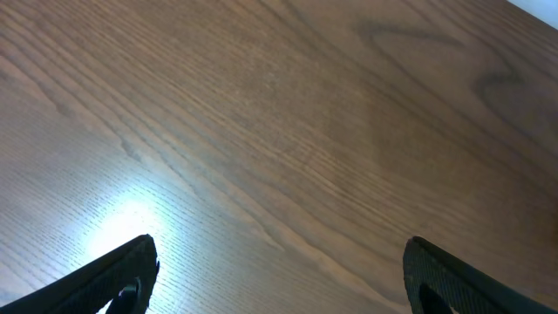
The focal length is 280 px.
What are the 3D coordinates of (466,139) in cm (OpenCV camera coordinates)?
(20.2, -1.7, 29.7)

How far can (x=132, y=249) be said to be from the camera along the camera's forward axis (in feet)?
0.267

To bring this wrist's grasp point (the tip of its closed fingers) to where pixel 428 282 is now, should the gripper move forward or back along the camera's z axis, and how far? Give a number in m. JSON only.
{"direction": "back", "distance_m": 0.018}

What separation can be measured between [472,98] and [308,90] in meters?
0.175

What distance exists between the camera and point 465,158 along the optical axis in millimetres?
297

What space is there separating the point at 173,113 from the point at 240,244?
156 mm

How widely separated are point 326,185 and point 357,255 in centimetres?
8.2

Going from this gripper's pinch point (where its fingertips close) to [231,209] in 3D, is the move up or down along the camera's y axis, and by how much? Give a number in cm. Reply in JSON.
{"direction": "down", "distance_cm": 2.2}

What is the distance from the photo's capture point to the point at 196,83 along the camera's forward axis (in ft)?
0.986

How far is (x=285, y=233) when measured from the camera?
0.299 meters

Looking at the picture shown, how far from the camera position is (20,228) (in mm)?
303

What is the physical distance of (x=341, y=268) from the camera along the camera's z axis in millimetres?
298

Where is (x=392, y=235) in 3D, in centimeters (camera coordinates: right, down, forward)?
(12.3, 8.5, 29.8)

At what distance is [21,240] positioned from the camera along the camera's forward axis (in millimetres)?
303

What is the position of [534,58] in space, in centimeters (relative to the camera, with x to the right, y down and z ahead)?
(27.3, -10.2, 29.6)

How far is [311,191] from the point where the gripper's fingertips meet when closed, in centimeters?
20.7

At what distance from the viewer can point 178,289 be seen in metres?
0.300

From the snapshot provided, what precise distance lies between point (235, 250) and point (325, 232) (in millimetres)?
97

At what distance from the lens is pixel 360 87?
29.8cm

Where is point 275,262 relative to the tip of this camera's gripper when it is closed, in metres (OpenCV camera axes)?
(0.000, 0.079, 0.204)

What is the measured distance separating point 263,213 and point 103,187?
175 mm

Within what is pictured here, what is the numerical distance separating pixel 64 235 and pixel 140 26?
23.9cm
